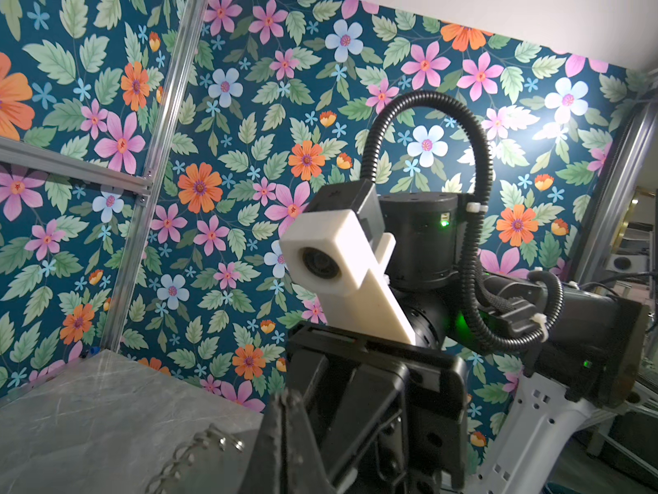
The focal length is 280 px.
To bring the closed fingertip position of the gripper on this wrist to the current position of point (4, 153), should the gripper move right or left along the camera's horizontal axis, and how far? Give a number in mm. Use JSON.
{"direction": "left", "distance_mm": 418}

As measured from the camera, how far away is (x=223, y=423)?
0.554 meters

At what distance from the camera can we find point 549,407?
1.282 feet

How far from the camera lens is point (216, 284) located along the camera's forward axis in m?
0.683

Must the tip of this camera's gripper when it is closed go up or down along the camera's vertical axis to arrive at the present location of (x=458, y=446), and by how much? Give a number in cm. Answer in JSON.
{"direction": "down", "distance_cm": 3.6}

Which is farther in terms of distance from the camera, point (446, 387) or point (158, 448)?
point (158, 448)

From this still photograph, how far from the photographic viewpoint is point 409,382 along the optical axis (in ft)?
0.459

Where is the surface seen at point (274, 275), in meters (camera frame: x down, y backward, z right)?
(0.068, -0.691, -0.144)

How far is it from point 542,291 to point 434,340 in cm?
13.0

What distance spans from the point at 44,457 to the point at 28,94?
50.0 centimetres

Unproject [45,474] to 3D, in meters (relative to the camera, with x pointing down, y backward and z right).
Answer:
(0.300, -0.324, -0.397)

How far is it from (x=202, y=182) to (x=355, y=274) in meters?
0.657

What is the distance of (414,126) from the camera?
69.0cm

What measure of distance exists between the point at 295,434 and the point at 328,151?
2.175ft

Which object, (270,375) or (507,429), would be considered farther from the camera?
(270,375)

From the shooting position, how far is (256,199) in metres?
0.677

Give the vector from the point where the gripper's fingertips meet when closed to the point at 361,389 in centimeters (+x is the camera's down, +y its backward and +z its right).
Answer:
(1.0, -3.9, 3.0)

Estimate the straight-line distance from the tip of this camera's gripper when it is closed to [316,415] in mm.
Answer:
57

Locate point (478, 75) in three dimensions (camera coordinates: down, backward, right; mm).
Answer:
(-363, -693, 332)

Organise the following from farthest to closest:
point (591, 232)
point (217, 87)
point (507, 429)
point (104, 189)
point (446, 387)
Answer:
1. point (591, 232)
2. point (217, 87)
3. point (104, 189)
4. point (507, 429)
5. point (446, 387)

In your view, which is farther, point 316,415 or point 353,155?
point 353,155

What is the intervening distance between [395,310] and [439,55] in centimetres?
72.5

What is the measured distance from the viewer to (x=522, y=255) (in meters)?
0.718

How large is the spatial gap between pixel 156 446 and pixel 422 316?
0.519m

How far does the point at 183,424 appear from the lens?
506 millimetres

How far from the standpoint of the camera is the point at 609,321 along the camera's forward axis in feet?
1.119

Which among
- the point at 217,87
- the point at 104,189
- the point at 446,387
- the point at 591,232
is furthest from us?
the point at 591,232
